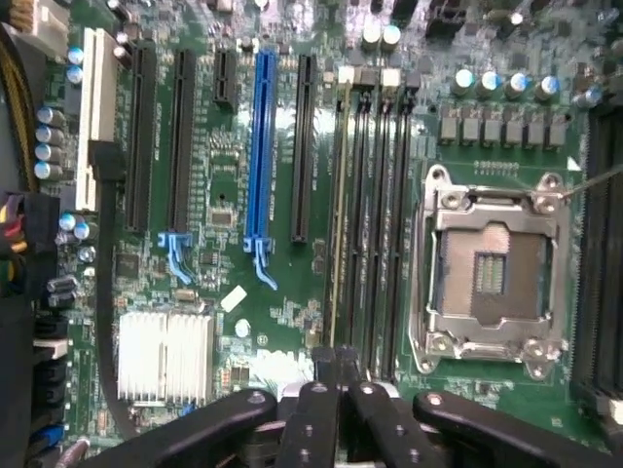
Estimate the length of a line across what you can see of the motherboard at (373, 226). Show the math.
Actual size ≈ 26.0 cm
Edges: (59, 226), (581, 226)
Size in pixels = 581 - 59 = 522 px
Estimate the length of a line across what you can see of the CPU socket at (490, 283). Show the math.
Actual size ≈ 8.3 cm
Edges: (487, 358), (495, 188)
Size in pixels = √((495 - 487)² + (358 - 188)²) = 170 px
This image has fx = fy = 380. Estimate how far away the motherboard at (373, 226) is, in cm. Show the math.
Depth = focal length × actual size / size in pixels = 380 × 26.0 / 522 = 18.9 cm
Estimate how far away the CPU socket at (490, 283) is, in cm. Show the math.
Depth = focal length × actual size / size in pixels = 380 × 8.3 / 170 = 18.6 cm
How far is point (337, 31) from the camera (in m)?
0.192
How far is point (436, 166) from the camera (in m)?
0.190
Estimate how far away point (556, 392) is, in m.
0.191
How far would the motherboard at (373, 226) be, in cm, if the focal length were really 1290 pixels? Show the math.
Depth = focal length × actual size / size in pixels = 1290 × 26.0 / 522 = 64.3 cm
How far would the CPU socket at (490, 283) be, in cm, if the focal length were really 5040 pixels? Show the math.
Depth = focal length × actual size / size in pixels = 5040 × 8.3 / 170 = 246.1 cm
